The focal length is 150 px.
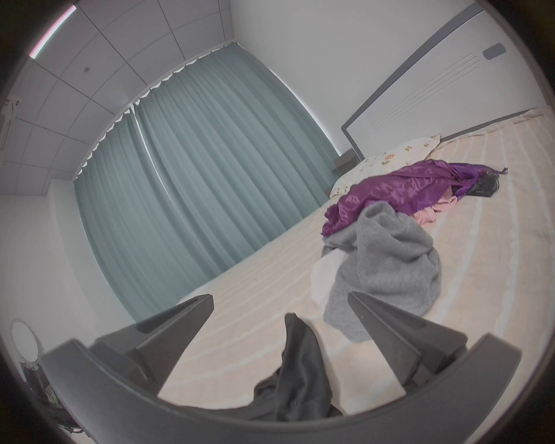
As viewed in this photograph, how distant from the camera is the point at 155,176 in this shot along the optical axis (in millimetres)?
1265

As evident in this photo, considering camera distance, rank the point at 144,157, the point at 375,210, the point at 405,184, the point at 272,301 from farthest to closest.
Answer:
the point at 144,157 > the point at 272,301 > the point at 405,184 > the point at 375,210

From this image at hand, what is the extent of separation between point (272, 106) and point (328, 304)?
1.780 metres

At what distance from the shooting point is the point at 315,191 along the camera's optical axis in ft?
4.803

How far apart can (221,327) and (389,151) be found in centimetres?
104.4

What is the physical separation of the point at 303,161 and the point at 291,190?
32.8 cm

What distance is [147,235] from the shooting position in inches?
50.95

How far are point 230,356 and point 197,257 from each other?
4.349 feet

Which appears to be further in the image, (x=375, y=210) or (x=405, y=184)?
(x=405, y=184)

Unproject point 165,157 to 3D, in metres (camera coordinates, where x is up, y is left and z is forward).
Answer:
(0.668, 1.166, 1.263)

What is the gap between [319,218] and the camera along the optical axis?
2.685ft

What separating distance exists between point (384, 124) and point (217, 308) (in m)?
1.339

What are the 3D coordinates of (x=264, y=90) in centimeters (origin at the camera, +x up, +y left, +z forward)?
(146.9, 14.0, 132.7)

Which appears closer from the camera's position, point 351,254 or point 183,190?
point 351,254

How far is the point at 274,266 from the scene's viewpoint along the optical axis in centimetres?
57.7

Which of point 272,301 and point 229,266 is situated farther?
point 229,266

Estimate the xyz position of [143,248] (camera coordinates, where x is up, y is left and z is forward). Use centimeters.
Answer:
(-28.7, 147.3, 129.8)

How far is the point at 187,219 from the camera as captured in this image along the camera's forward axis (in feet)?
4.350

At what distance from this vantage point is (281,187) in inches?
54.77

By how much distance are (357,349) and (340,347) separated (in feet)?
0.074

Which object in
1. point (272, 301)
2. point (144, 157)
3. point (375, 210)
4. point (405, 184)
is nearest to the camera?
point (375, 210)

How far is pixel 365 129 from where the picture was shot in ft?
2.913

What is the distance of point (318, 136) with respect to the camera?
142.3cm
